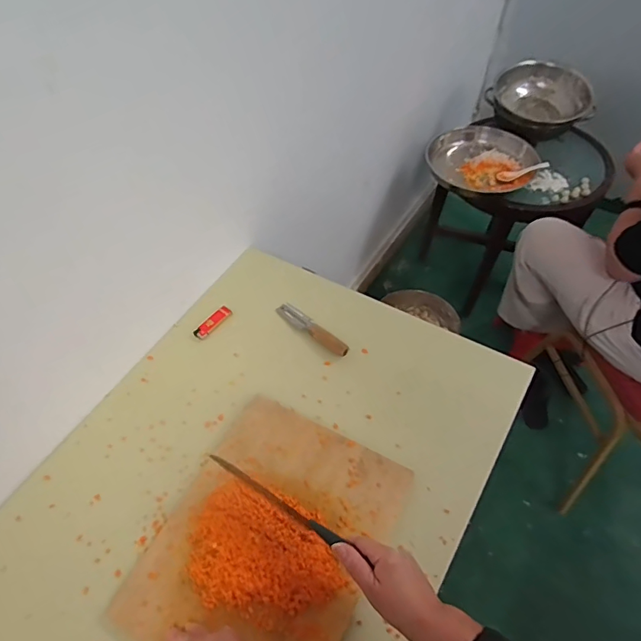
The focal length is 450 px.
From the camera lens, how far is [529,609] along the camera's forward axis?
45.66 inches

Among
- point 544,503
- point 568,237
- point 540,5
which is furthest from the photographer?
point 540,5

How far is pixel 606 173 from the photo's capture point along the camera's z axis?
1492mm

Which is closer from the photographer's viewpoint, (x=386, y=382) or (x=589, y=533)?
(x=386, y=382)

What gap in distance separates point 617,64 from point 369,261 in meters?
0.824

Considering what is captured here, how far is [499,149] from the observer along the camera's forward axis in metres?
1.476

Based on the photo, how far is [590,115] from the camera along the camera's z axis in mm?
1504

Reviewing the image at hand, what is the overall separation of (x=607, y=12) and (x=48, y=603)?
179.3cm

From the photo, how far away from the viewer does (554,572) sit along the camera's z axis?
1.194 m

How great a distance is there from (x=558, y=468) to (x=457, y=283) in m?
0.751

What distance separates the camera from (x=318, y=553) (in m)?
0.558

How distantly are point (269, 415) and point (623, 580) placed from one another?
1.103m

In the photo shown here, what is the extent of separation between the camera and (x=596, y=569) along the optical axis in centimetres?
118.8

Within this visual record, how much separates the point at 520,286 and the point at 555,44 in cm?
81.1

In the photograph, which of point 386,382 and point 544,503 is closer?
point 386,382

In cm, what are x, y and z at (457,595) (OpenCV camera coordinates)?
(36.6, 74.6, 118.0)

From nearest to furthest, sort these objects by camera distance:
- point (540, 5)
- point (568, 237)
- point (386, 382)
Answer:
point (386, 382), point (568, 237), point (540, 5)

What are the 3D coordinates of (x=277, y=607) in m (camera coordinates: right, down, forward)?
(-0.054, 0.357, 0.519)

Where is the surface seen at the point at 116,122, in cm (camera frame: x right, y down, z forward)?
(-32.1, -30.5, 71.9)

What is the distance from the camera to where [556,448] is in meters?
1.421

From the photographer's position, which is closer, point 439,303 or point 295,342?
point 295,342

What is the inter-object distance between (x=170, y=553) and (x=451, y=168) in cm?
130.6

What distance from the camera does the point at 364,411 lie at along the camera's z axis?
0.721m
